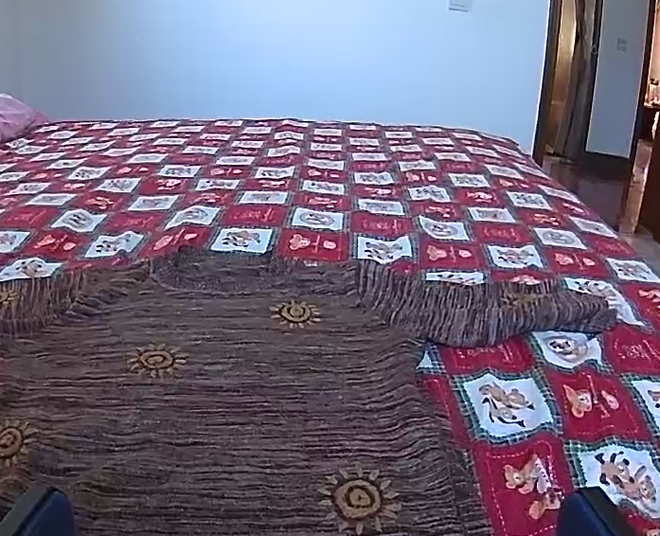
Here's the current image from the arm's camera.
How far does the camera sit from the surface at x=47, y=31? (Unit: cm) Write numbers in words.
two hundred thirty-one centimetres
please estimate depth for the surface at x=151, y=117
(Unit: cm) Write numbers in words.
two hundred forty-nine centimetres
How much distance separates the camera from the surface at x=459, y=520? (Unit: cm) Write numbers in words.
thirty-six centimetres
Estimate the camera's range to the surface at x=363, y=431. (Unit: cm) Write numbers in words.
forty-three centimetres
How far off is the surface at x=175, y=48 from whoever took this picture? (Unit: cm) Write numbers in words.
two hundred thirty-nine centimetres
